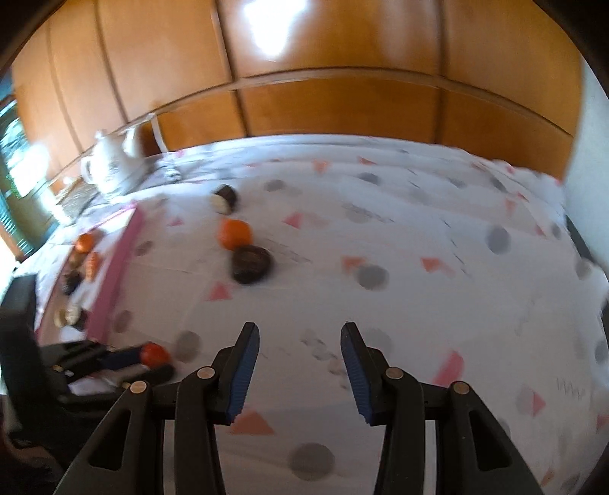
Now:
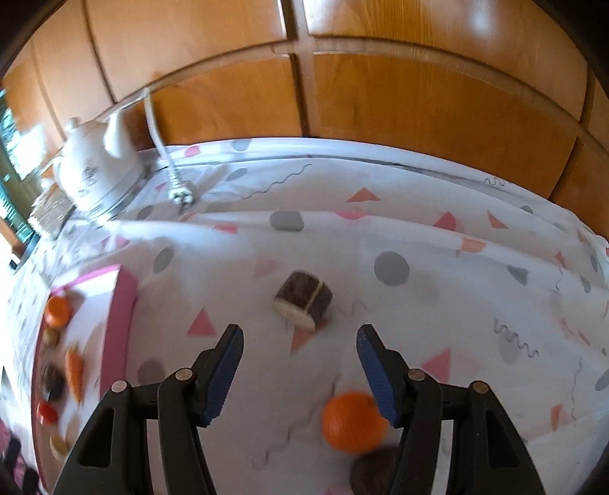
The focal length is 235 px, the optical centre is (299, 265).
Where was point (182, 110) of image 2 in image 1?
[174, 128]
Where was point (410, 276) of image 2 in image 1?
[284, 188]
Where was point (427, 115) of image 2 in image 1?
[313, 110]
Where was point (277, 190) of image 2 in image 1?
[225, 166]
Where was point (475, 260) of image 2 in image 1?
[328, 176]
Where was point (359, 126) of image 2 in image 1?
[275, 126]
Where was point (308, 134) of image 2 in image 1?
[248, 135]
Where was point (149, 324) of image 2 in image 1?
[149, 229]
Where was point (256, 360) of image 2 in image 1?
[199, 228]
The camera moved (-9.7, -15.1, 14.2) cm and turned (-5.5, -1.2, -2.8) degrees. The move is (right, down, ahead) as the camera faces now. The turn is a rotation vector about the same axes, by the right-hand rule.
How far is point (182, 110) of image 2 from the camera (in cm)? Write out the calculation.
In image 1: (174, 128)
Lens distortion: too large to triangulate
Depth ≈ 27.3 cm
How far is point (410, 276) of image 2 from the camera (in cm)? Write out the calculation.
In image 1: (284, 188)
Lens distortion: too large to triangulate
Depth ≈ 17.2 cm
